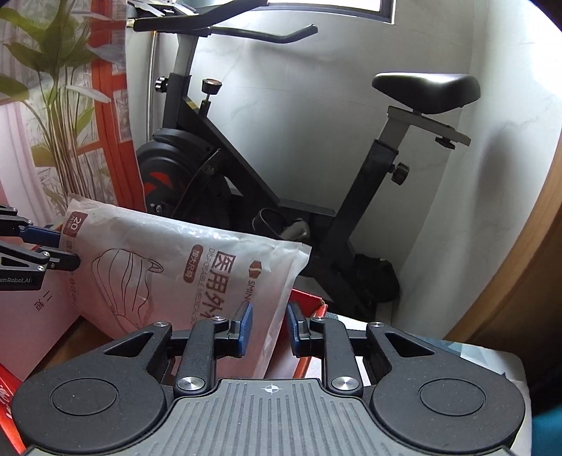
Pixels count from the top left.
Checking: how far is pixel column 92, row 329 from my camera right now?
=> around 10.8 inches
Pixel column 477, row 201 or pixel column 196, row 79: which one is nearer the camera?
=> pixel column 477, row 201
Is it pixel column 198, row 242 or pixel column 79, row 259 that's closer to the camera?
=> pixel column 198, row 242
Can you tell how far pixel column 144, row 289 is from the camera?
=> around 8.1 inches
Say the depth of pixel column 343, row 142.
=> around 32.3 inches
